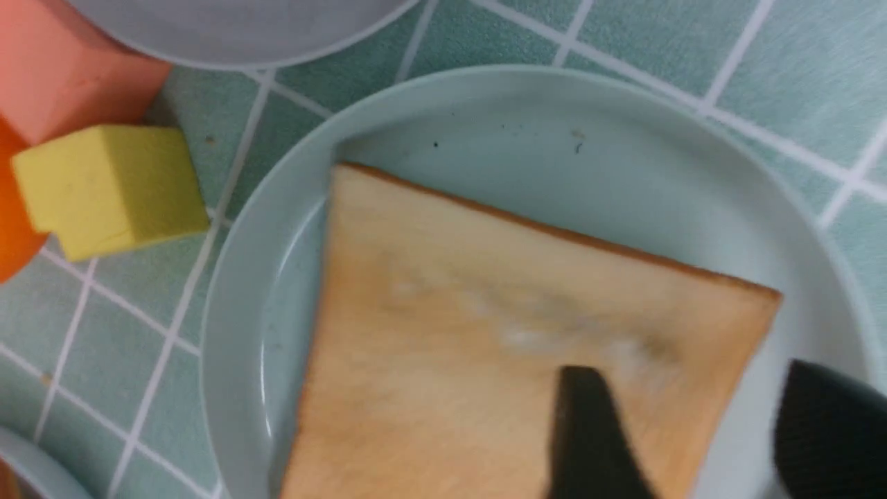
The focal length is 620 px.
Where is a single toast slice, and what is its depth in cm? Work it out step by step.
Pixel: (486, 333)
Edge pixels: (314, 330), (730, 398)
Size in pixels = sqrt((730 - 314)^2 + (398 - 330)^2) = 422 px
Real size: about 11.4 cm
Depth = focal length * real size / size in pixels = 620 * 11.4 / 422 = 16.7 cm
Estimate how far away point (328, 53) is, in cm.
19.8
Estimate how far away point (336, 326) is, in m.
0.183
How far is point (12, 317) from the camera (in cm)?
25.4
